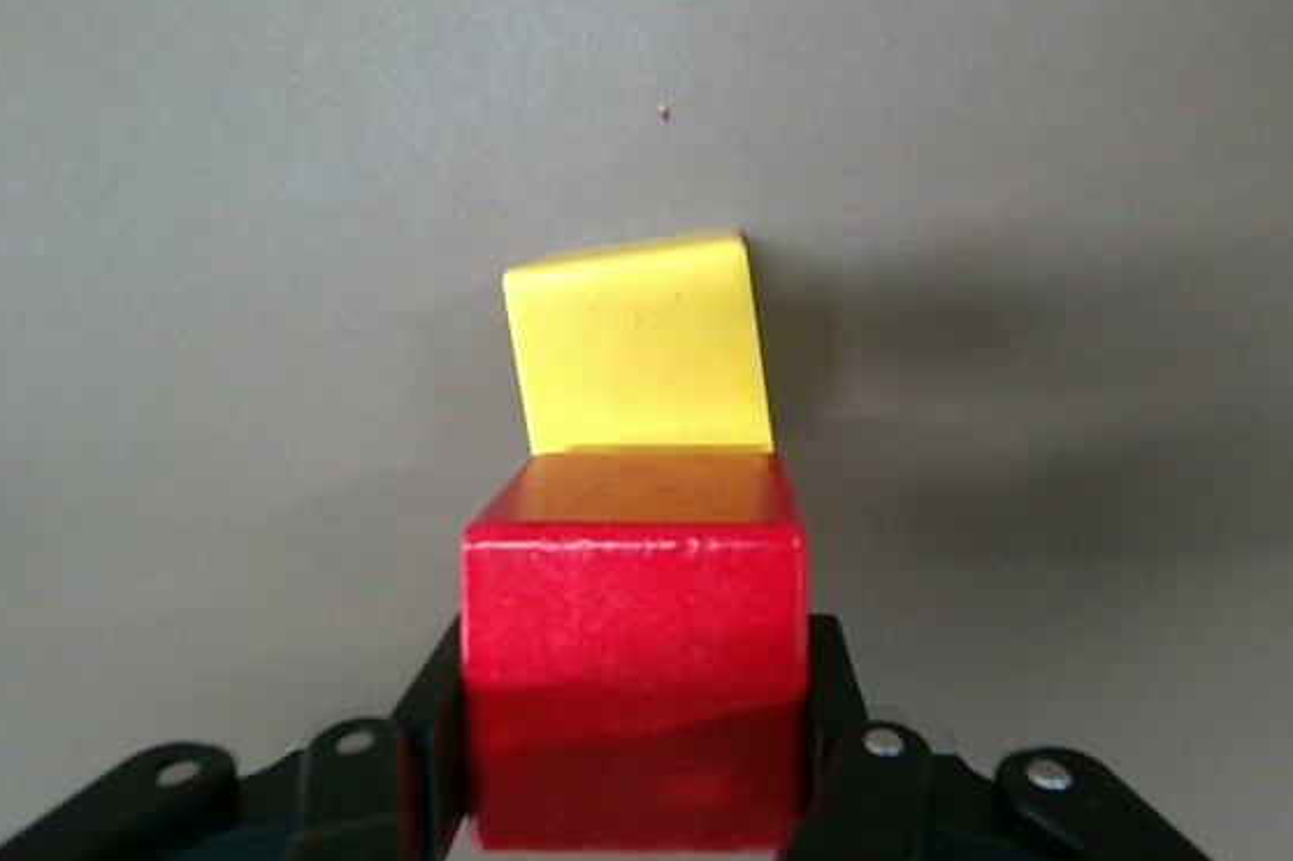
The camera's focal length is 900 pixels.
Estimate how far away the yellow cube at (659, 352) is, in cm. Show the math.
Actual size ≈ 4.8 cm
Endpoints: (518, 372), (760, 339)
Size in the image = sqrt((760 - 518)^2 + (372 - 339)^2) = 244 px
Distance from the camera = focal length * actual size / size in the image = 900 * 4.8 / 244 = 17.7 cm
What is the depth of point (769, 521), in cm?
13.0
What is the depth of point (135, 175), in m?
0.223
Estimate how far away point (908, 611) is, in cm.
23.8
